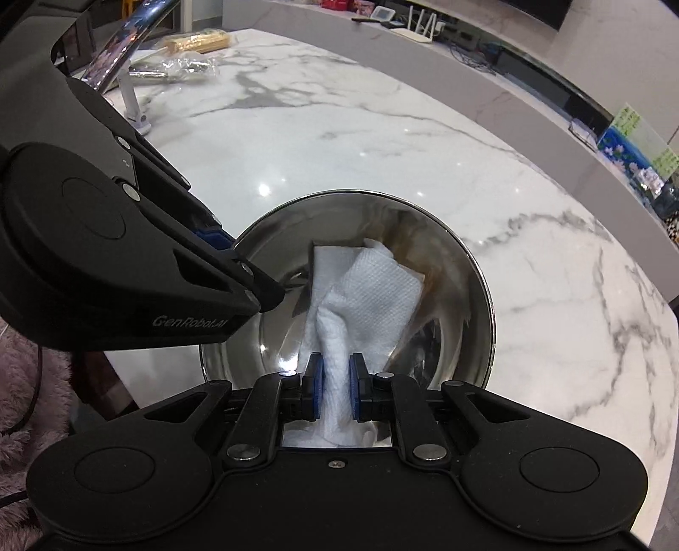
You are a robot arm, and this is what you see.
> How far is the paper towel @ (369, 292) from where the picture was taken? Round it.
14 cm.
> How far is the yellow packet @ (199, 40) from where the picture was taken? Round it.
45 cm.
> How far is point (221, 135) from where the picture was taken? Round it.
31 cm.
